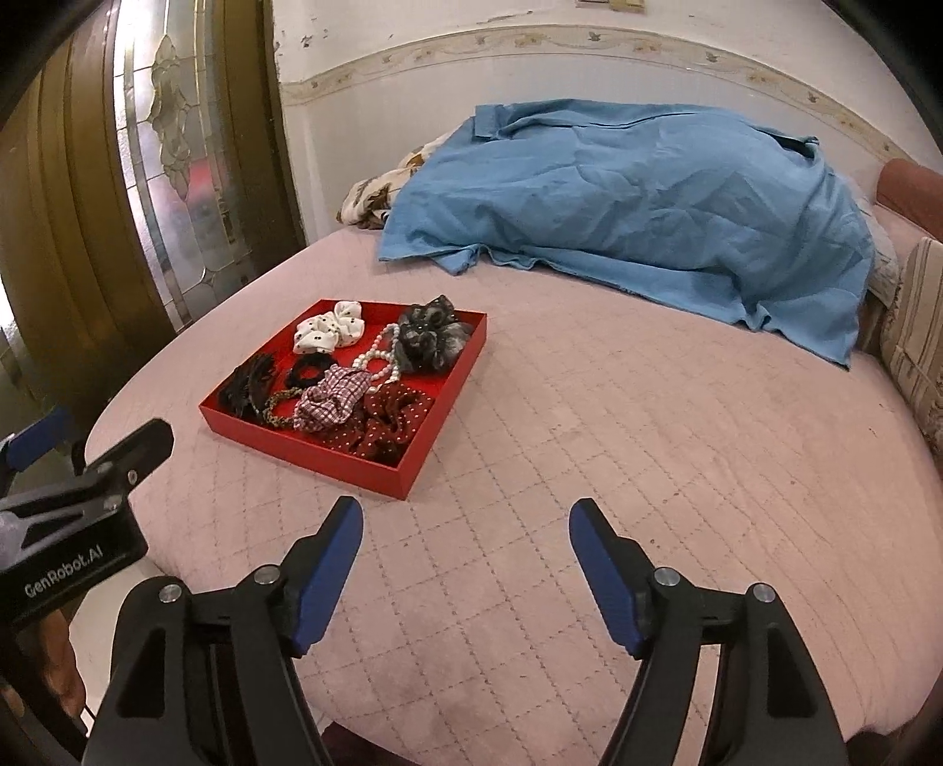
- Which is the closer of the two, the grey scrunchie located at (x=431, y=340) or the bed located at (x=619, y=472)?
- The bed.
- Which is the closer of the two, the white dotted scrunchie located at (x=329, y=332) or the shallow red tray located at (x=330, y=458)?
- The shallow red tray.
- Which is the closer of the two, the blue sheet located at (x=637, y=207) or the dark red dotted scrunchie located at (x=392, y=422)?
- The dark red dotted scrunchie.
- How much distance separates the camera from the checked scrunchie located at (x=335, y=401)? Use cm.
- 27.4 centimetres.
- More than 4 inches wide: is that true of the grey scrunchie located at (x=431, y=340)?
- No.
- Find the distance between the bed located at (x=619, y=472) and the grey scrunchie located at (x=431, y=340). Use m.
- 0.213 metres.
